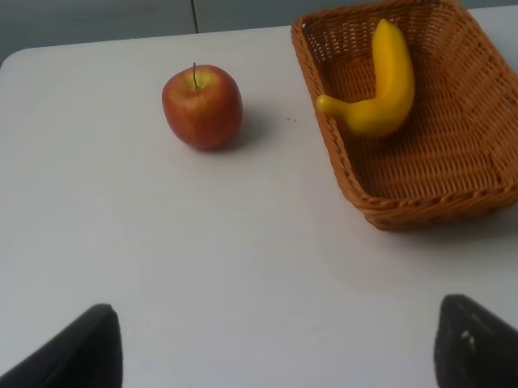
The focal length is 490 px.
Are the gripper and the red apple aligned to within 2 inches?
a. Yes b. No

b.

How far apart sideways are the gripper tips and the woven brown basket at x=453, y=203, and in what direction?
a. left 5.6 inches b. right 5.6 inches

b.

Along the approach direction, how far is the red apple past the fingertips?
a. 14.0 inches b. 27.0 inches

a.

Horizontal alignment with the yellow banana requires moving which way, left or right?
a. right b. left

a.

